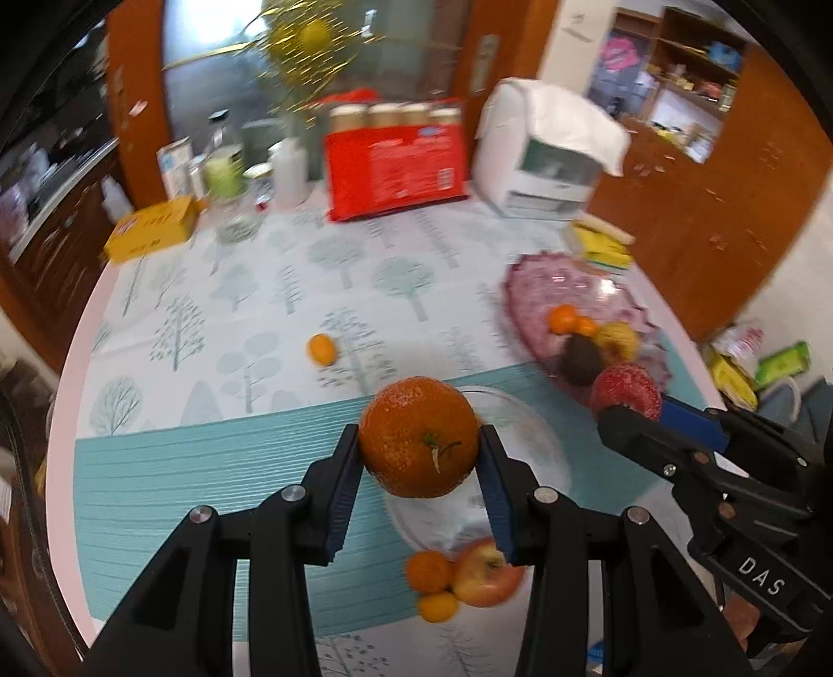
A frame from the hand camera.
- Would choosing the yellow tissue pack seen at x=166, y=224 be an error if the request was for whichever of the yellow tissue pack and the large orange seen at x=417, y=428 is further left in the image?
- No
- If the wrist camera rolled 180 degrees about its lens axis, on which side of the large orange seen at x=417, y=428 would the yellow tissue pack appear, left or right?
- Right
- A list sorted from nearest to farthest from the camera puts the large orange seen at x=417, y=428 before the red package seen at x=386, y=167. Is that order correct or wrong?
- Correct
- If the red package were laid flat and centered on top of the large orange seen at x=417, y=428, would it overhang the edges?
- Yes
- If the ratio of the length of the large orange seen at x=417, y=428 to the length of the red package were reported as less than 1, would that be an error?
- No
